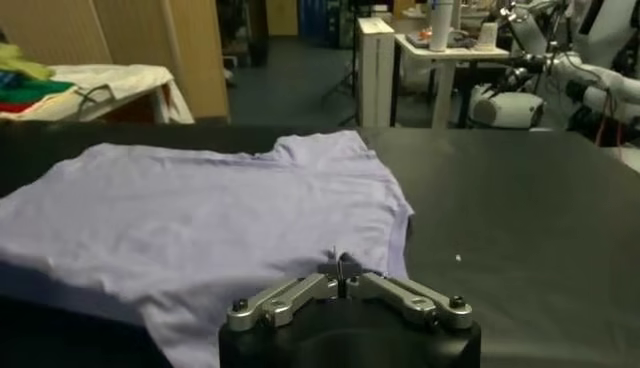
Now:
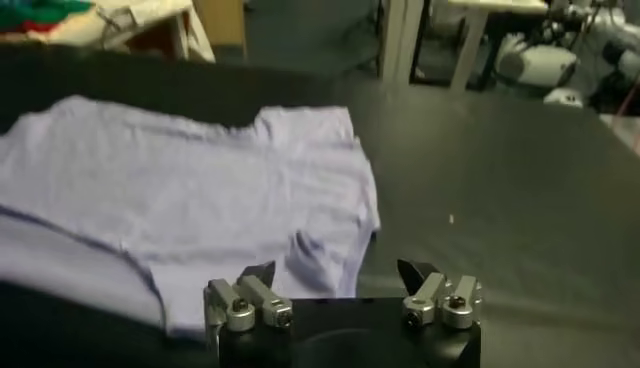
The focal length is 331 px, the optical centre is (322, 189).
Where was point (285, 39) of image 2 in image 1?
[267, 108]
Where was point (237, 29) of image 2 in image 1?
[220, 103]
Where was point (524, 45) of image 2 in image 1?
[492, 92]
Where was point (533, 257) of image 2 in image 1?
[560, 291]
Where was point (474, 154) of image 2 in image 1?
[468, 185]
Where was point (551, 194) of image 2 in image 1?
[560, 218]
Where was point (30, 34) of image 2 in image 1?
[1, 113]
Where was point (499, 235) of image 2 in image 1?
[515, 269]
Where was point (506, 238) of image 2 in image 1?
[523, 272]
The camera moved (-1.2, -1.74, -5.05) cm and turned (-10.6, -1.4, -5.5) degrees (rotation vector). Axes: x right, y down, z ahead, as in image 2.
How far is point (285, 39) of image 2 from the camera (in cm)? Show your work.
Same point in image 1: (267, 108)
Lens distortion: small
Without the rotation = (267, 108) rotated by (10.6, 1.4, 5.5) degrees = (283, 35)
Shift in y = 35 - 39 = -4 px, too small to triangulate
Depth by eye ≈ 334.4 cm
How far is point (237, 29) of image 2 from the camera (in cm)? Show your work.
Same point in image 1: (220, 103)
Lens distortion: small
Without the rotation = (220, 103) rotated by (10.6, 1.4, 5.5) degrees = (234, 25)
Shift in y = 25 - 29 = -4 px, too small to triangulate
Depth by eye ≈ 261.1 cm
